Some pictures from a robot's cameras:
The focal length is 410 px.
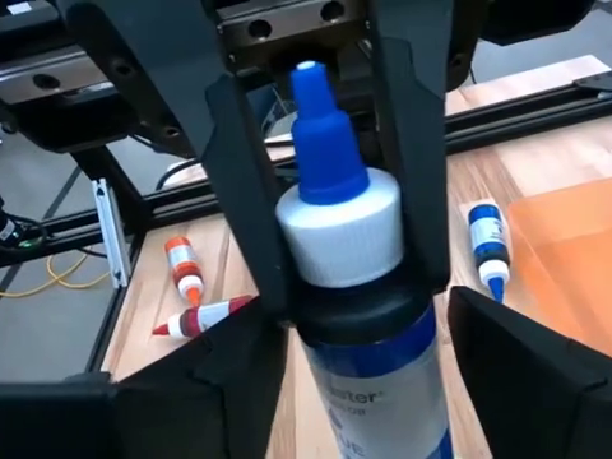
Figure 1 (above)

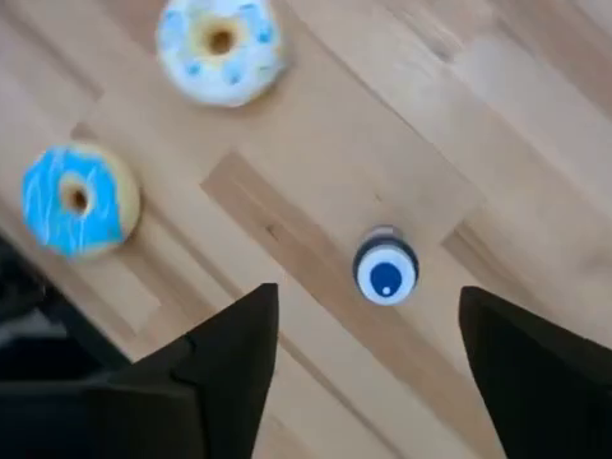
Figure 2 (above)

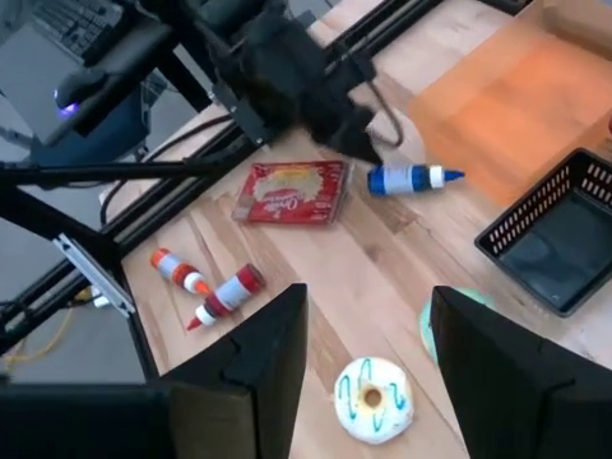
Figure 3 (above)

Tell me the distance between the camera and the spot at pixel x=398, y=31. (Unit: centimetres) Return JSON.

{"answer_cm": 68.4}

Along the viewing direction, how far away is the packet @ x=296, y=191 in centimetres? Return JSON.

{"answer_cm": 60.6}

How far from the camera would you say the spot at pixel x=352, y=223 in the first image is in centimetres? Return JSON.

{"answer_cm": 7.8}

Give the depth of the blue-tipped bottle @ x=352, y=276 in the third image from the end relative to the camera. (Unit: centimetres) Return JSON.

{"answer_cm": 8.3}

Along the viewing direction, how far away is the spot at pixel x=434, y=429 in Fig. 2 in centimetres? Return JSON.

{"answer_cm": 29.2}

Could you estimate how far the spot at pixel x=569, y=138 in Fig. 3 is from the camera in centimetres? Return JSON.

{"answer_cm": 48.1}

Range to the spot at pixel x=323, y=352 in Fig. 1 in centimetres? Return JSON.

{"answer_cm": 9.0}

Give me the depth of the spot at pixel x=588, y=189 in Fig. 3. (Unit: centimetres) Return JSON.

{"answer_cm": 43.6}

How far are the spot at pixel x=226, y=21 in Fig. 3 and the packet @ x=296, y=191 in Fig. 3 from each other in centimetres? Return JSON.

{"answer_cm": 24.6}

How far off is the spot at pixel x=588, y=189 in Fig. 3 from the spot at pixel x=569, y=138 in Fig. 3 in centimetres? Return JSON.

{"answer_cm": 8.1}

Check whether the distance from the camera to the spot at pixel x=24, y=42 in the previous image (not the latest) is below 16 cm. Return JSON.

{"answer": false}

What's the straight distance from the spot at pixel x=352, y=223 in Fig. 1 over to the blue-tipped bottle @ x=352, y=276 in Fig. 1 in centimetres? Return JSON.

{"answer_cm": 1.2}

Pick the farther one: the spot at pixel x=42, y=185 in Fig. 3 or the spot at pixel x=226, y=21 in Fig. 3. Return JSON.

{"answer": "spot at pixel x=42, y=185 in Fig. 3"}

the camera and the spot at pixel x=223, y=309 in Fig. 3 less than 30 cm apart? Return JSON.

{"answer": false}

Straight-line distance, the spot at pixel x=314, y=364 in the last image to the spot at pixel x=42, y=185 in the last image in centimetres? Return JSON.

{"answer_cm": 43.1}

